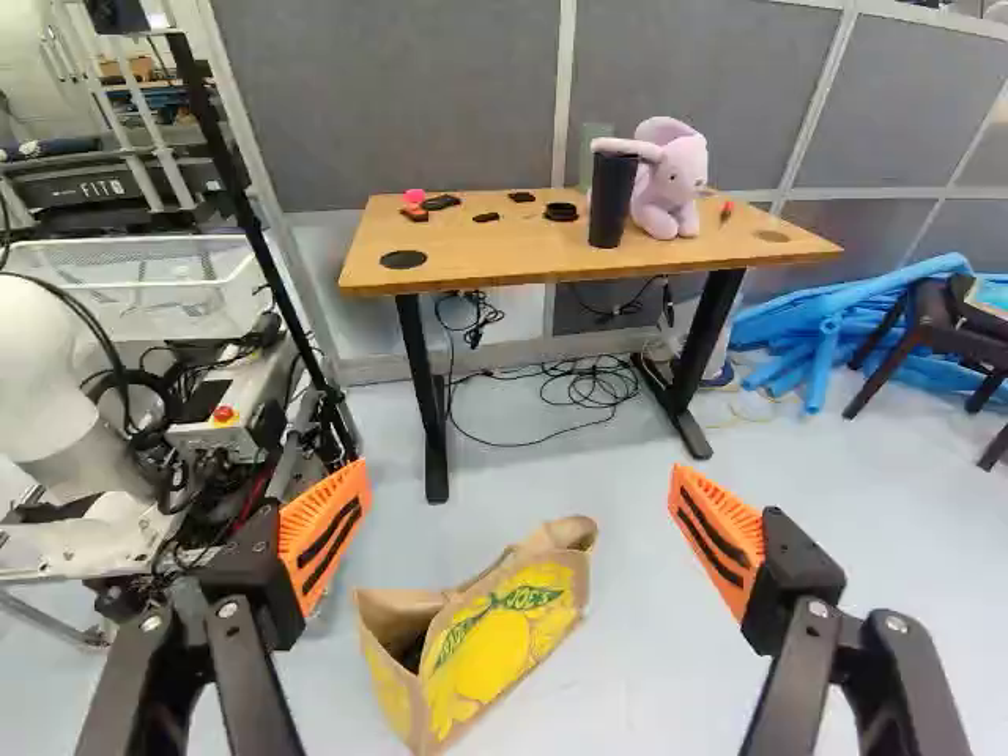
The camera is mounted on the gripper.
- the black cylinder width estimate: 7 cm.
- the black cylinder z distance from camera: 70 cm.
- camera-to-pink plush toy distance: 76 cm.
- real distance the black cylinder near (615, 174) to the pink plush toy near (670, 148): 17 cm.
